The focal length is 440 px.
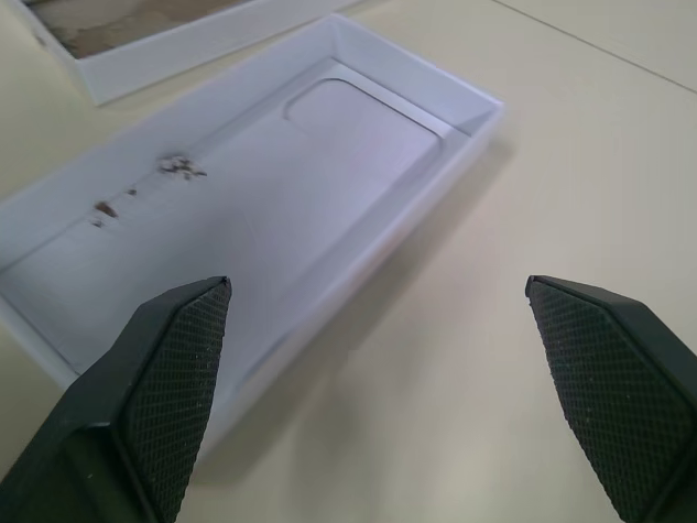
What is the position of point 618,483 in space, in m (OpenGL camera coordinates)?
(0.044, -0.037, -0.071)

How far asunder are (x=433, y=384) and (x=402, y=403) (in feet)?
0.044

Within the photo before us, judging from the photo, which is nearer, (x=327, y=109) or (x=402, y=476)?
(x=402, y=476)

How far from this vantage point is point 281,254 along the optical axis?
179 mm

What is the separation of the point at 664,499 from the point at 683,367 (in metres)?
0.019

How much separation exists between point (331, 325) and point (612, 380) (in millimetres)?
104

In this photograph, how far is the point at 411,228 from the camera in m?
0.191

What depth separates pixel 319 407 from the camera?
14.6cm

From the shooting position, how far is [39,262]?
16.5cm

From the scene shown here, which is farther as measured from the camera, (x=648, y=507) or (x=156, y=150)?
(x=156, y=150)

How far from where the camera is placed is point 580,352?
0.268ft

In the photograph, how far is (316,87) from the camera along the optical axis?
24.3 cm

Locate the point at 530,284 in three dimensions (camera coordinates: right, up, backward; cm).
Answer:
(4.4, -0.6, -10.4)

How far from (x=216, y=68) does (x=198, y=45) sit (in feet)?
0.047

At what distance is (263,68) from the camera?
0.230m

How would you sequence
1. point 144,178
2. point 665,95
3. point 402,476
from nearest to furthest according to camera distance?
point 402,476
point 144,178
point 665,95

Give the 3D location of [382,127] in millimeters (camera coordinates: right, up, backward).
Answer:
(18, 71, -230)

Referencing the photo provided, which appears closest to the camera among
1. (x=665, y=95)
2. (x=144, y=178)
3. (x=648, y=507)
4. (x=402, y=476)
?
(x=648, y=507)

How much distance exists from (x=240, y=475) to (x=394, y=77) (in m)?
0.206

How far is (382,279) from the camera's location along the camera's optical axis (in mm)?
178

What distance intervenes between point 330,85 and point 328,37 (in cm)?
2.9

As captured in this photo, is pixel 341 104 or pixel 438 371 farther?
pixel 341 104

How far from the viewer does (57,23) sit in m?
0.238
